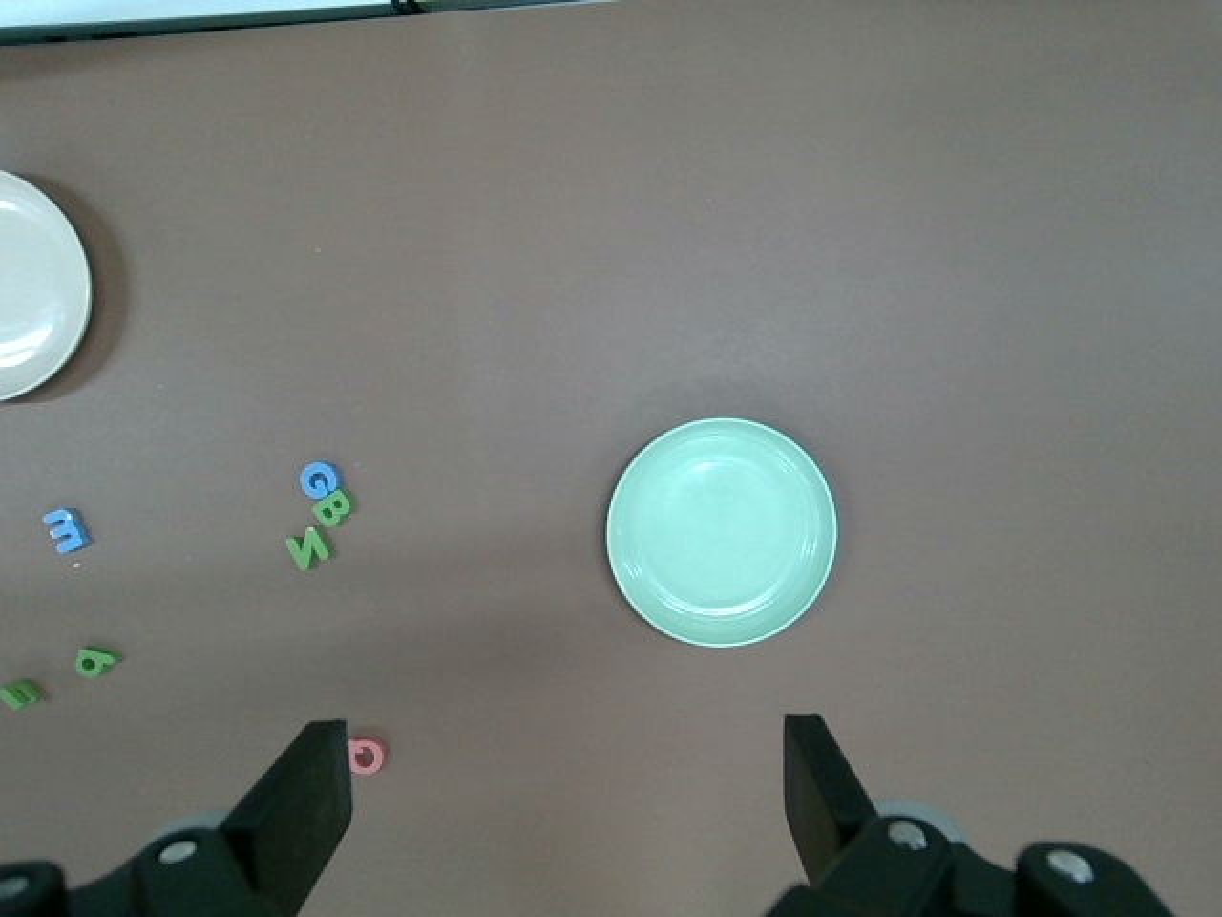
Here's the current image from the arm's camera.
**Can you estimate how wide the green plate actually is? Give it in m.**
approximately 0.199 m

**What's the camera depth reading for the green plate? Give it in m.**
approximately 0.653 m

